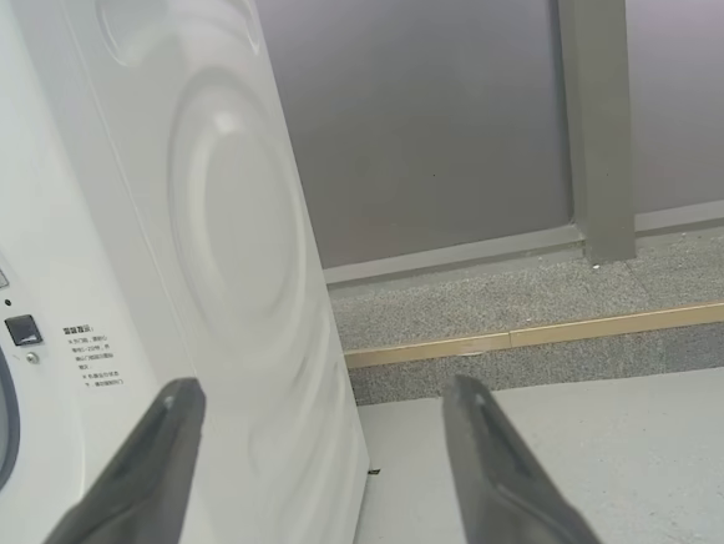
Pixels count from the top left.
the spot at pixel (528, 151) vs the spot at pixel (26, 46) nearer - The spot at pixel (26, 46).
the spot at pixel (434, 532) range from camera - 794 millimetres.
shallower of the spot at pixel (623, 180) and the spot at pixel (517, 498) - The spot at pixel (517, 498).
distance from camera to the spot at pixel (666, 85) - 1156 millimetres.
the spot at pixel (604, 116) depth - 1127 millimetres.
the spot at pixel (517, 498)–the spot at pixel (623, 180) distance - 1186 millimetres.
